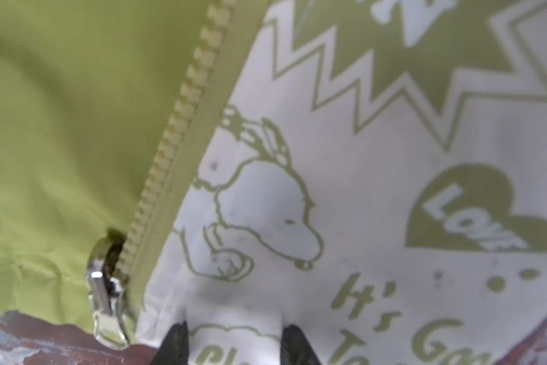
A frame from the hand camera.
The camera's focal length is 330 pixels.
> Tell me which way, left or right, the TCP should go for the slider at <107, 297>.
Left
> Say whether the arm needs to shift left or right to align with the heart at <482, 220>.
Right
